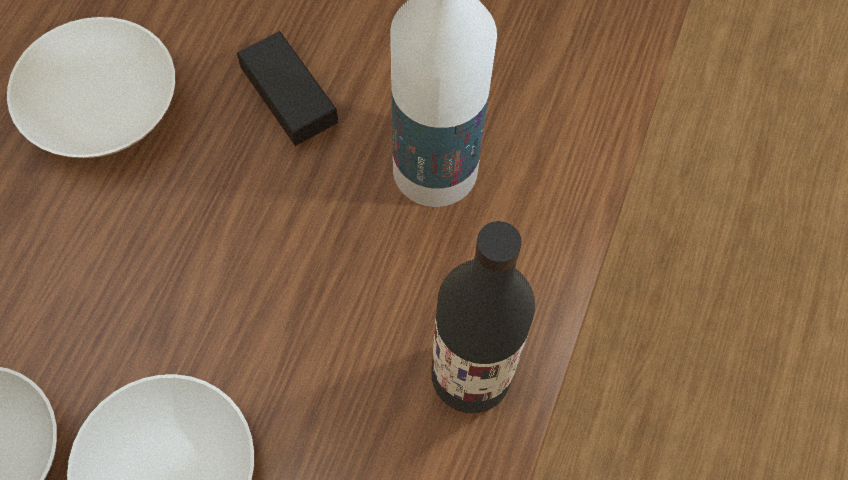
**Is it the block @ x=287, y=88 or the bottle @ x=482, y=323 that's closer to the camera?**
bottle

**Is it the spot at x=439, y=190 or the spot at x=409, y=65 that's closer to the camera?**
spot at x=409, y=65

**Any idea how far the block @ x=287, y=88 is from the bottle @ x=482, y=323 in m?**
0.413

